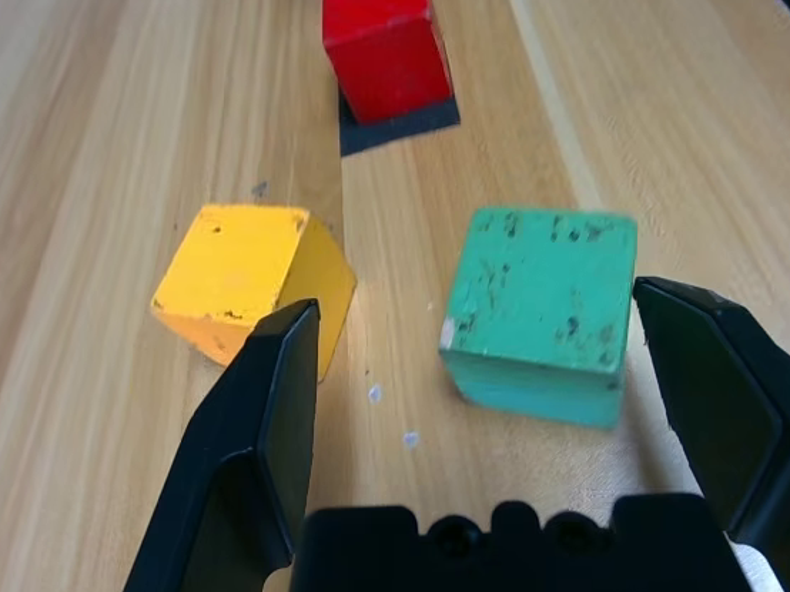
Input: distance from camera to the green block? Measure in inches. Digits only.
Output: 4.8
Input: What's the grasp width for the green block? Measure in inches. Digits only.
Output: 1.5
